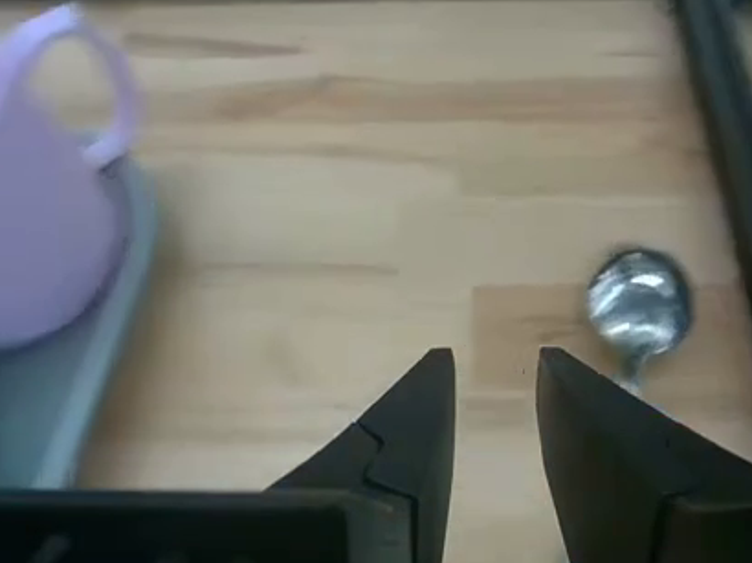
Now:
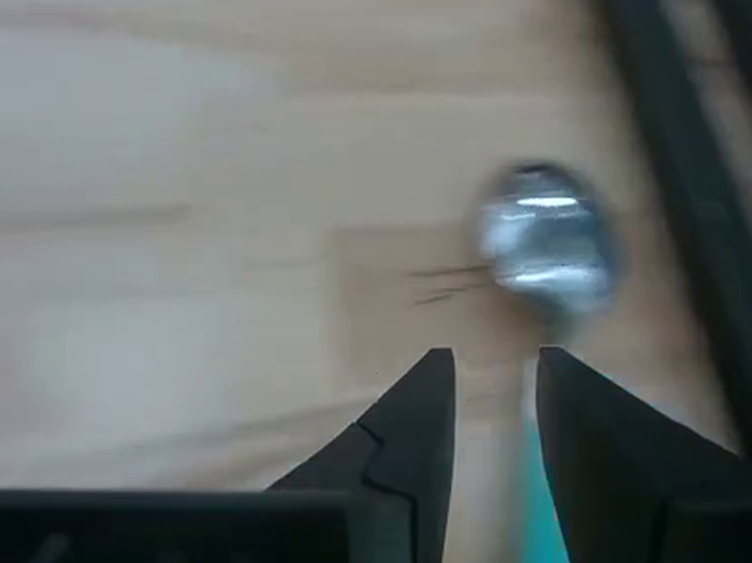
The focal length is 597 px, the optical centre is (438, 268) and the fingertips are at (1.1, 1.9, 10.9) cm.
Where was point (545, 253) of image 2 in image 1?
[631, 309]
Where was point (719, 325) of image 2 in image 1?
out of view
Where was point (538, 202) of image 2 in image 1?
[630, 273]
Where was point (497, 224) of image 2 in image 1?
[597, 288]
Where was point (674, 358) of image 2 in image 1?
[741, 399]
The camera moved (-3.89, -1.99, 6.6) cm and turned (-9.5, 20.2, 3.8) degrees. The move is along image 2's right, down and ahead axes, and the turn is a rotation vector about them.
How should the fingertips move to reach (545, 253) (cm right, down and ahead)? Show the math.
Same point in image 1: (631, 309)
Lens distortion: small
Without the rotation = (631, 309) rotated by (9.5, -20.2, -3.8) degrees = (413, 204)
Disparity in x = 413 - 545 = -132 px
Pixels from centre = 413 - 438 = -25 px
Depth = (focal length * move right - pixels from centre * move ahead) / disparity = (597 * (-3.89) - (-25) * 6.6) / (-132) = (-2322.33 - (-165)) / (-132) = -2157.33 / (-132) = 16.3 cm
Right of the camera = (x - centre x) * depth / focal length = (545 - 438) * 16.3 / 597 = 2.9 cm
Down from the camera = (y - centre y) * depth / focal length = (253 - 268) * 16.3 / 597 = -0.4 cm
Offset = (right, down, depth) - fingertips = (2.9, -0.4, 16.3) - (1.1, 1.9, 10.9) = (1.8, -2.3, 5.4) cm
Between the fingers? no
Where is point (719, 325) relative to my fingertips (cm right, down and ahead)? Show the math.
Same point in image 1: out of view, so can't triangulate
Depth by eye ~ 17.2 cm
Right of the camera = (x - centre x) * depth / focal length = (719 - 438) * 17.2 / 597 = 8.1 cm
Down from the camera = (y - centre y) * depth / focal length = (325 - 268) * 17.2 / 597 = 1.6 cm
Offset = (right, down, depth) - fingertips = (8.1, 1.6, 17.2) - (1.1, 1.9, 10.9) = (7.0, -0.3, 6.3) cm
Between the fingers? no
